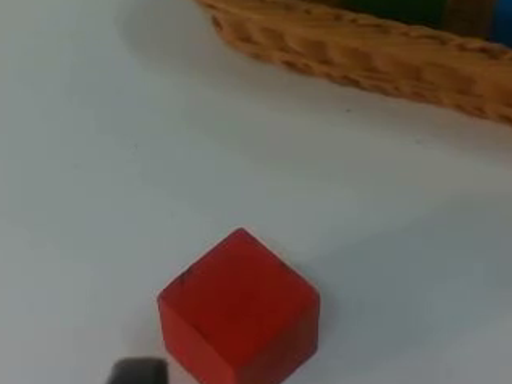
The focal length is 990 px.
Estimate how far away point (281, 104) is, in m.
0.541
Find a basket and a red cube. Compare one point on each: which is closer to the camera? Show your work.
Basket: at (399, 62), depth ≈ 49.9 cm
Red cube: at (239, 320), depth ≈ 39.8 cm
Comparison: 39.8 < 49.9
Answer: red cube
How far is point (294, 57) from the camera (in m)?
0.539
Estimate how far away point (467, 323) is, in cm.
44.7
